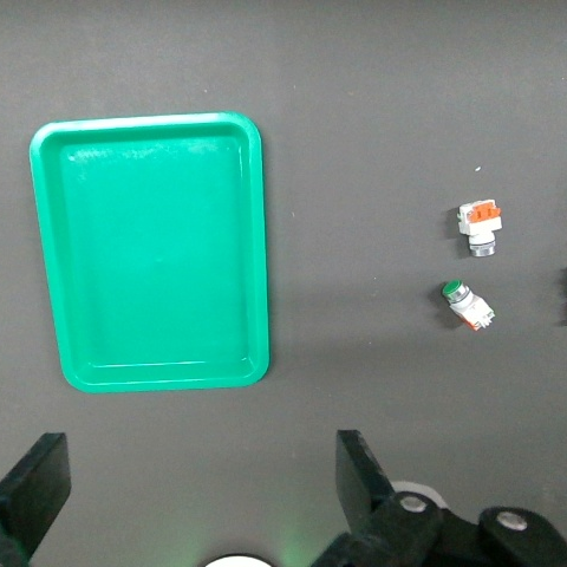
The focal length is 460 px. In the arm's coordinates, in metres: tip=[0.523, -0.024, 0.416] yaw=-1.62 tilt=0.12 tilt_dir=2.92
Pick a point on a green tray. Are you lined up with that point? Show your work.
Green tray: pixel (151, 201)
Going straight down, the gripper lands at: (231, 269)
Gap right in the image ~ -0.094 m
Gap up in the image ~ 0.086 m
Image right, in the arm's axes = (cos(yaw), sin(yaw)) = (cos(-1.62), sin(-1.62)) = (-0.049, -0.999)
Image up, in the arm's axes = (-sin(yaw), cos(yaw)) = (0.999, -0.049)
Move = gap right * image right + gap up * image up = -0.094 * (-0.049, -0.999) + 0.086 * (0.999, -0.049) = (0.091, 0.090) m
New position = tip + move = (0.523, -0.024) + (0.091, 0.090) = (0.614, 0.066) m
Distance to move = sqrt(0.091**2 + 0.090**2) = 0.128 m
Lined up (within 0.02 m)? 0.128 >= 0.02, so no
